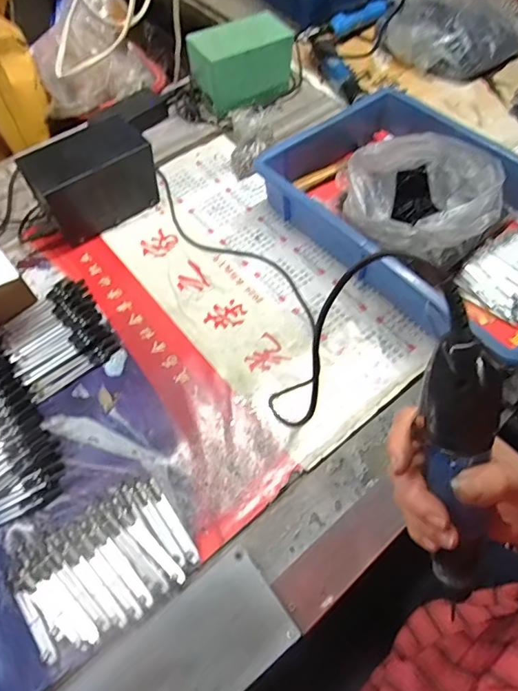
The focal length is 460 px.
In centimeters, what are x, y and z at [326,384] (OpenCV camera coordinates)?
(7.9, 4.5, 53.4)

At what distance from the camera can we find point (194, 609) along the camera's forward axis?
42.6cm

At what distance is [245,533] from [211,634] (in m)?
0.089

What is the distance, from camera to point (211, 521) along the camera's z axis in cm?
47.1

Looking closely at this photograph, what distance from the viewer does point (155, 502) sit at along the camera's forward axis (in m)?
0.480

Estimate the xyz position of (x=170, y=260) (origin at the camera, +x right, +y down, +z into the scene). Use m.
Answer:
(-0.124, -0.120, 0.659)

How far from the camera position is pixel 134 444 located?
0.521m

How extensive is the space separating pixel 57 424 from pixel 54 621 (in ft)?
0.648

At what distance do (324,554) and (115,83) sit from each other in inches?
31.87

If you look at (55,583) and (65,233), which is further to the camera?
(65,233)

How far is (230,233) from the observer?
2.230 feet

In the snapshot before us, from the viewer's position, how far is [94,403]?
550 millimetres

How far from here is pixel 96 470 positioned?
0.507 m

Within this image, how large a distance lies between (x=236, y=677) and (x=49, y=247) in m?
0.569

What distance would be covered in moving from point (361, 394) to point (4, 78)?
69.5 cm

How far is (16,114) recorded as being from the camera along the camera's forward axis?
75.3 cm

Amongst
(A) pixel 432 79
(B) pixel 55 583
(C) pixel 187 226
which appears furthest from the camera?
(A) pixel 432 79

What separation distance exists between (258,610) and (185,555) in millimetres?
85

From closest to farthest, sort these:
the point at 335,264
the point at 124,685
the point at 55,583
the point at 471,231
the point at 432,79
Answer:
the point at 124,685 < the point at 55,583 < the point at 471,231 < the point at 335,264 < the point at 432,79

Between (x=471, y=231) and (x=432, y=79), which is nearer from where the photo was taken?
(x=471, y=231)

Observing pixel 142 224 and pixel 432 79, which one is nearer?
pixel 142 224

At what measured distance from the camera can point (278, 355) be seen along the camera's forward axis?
57.0 centimetres

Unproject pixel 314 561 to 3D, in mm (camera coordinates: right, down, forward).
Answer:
(54, 208, 448)
